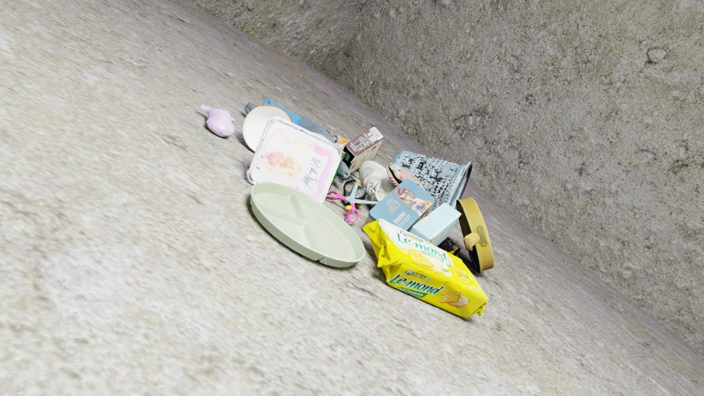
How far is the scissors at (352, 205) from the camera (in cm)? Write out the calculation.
Edges: (329, 190), (355, 221)
Real size across the view ≈ 9.0 cm
Apparent size = √((355 − 329)² + (221 − 190)²) = 40 px
Focal length ≈ 500 px
Depth = focal length × real size ÷ apparent size = 500 × 9.0 ÷ 40 = 112.5 cm
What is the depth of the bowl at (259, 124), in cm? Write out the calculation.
Edges: (246, 144), (285, 111)
Real size across the view ≈ 11.6 cm
Apparent size = √((285 − 246)² + (144 − 111)²) = 51 px
Depth = focal length × real size ÷ apparent size = 500 × 11.6 ÷ 51 = 113.7 cm
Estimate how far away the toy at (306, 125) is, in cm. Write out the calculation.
Edges: (246, 104), (349, 174)
Real size across the view ≈ 32.1 cm
Apparent size = √((349 − 246)² + (174 − 104)²) = 125 px
Depth = focal length × real size ÷ apparent size = 500 × 32.1 ÷ 125 = 128.4 cm
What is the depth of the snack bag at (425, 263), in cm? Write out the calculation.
Edges: (369, 238), (488, 298)
Real size across the view ≈ 25.4 cm
Apparent size = √((488 − 369)² + (298 − 238)²) = 133 px
Depth = focal length × real size ÷ apparent size = 500 × 25.4 ÷ 133 = 95.5 cm
